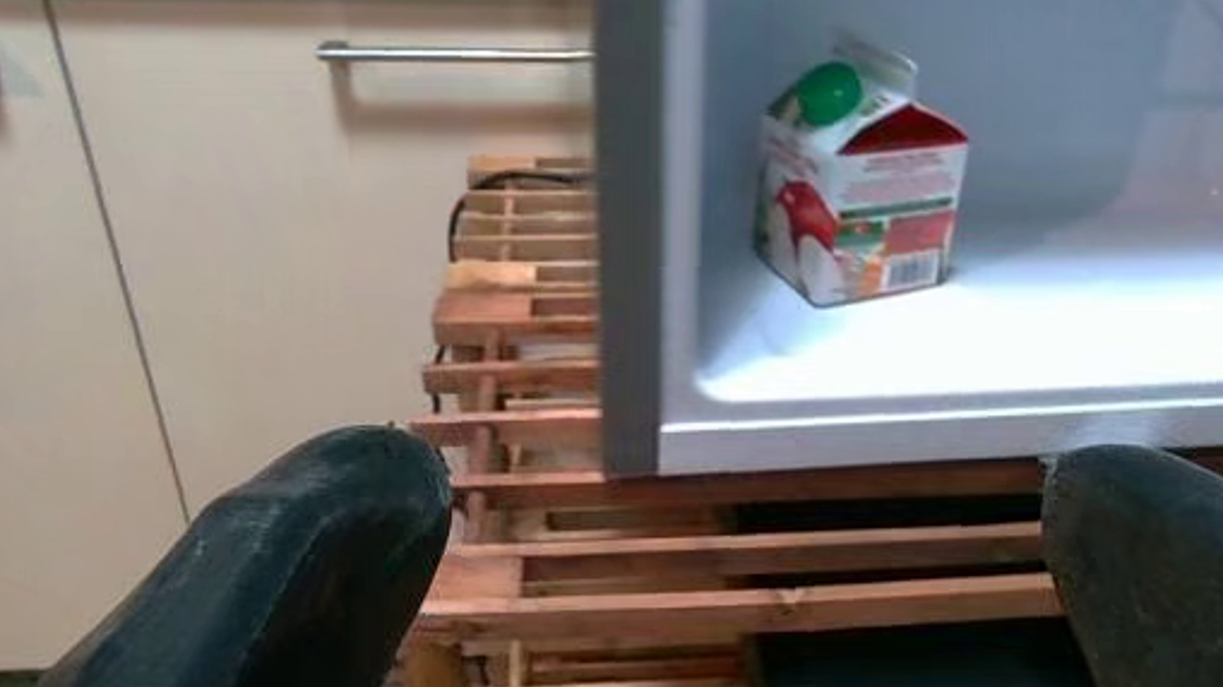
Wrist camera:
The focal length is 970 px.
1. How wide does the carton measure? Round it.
About 9 centimeters.
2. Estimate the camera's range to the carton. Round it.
About 41 centimeters.
